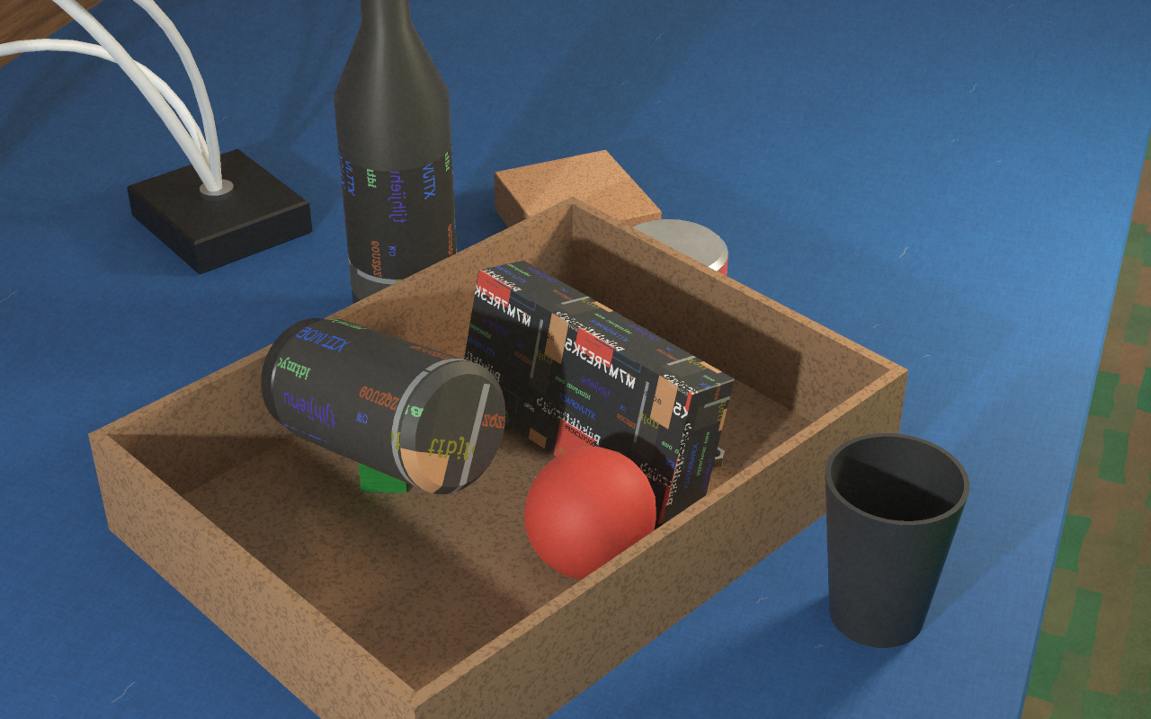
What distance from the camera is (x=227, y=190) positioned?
128.6cm

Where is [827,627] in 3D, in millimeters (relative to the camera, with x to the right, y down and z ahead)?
(145, 155, 948)

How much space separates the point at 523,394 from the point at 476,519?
0.09 m

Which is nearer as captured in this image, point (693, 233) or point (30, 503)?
point (30, 503)

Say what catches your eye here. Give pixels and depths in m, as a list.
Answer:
- jar (385, 403): 0.930 m
- box (598, 381): 1.014 m

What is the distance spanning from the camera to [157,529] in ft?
3.13

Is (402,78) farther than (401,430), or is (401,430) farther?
(402,78)

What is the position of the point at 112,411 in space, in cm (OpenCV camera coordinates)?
(-31.3, 3.5, 111.3)

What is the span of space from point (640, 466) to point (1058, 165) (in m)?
0.58

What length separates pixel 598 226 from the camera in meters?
1.18

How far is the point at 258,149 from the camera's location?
141.3 centimetres

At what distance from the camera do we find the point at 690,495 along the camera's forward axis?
39.82 inches

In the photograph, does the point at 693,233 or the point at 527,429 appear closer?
the point at 527,429

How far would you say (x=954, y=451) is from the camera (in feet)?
3.54

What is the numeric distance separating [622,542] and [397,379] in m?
0.16

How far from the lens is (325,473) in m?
1.06

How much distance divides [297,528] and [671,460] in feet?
0.77

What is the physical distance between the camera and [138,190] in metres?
1.29
